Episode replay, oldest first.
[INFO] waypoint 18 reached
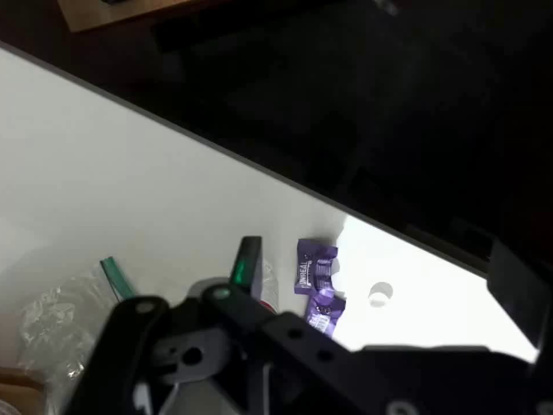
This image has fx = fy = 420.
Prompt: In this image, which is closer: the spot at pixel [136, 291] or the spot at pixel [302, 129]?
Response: the spot at pixel [136, 291]

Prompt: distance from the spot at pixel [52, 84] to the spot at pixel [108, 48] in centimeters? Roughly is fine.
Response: ~94 cm

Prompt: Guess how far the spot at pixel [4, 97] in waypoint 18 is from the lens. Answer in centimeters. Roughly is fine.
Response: ~43 cm

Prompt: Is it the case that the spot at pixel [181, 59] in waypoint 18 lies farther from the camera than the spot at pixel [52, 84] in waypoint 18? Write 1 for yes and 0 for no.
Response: 1

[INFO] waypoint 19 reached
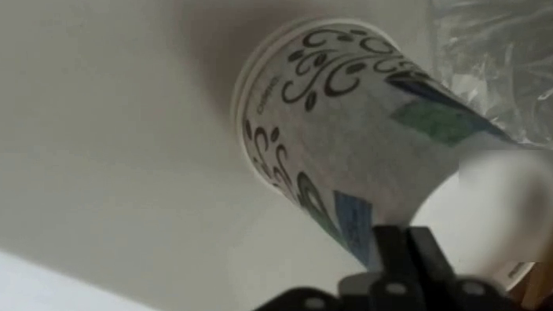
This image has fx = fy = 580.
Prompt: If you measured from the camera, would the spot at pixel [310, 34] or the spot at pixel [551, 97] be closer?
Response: the spot at pixel [310, 34]

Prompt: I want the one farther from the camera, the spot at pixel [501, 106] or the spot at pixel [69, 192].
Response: the spot at pixel [501, 106]

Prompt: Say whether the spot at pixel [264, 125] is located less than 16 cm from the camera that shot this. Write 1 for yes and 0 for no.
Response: 0

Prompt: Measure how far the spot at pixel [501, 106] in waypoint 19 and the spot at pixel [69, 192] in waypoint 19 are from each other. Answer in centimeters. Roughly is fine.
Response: ~24 cm

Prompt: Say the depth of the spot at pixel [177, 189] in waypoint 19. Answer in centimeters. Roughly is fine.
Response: ~30 cm

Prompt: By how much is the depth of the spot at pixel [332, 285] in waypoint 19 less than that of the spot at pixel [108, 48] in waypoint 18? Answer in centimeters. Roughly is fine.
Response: 92 cm

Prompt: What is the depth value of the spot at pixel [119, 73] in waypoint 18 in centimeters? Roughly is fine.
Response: ~129 cm

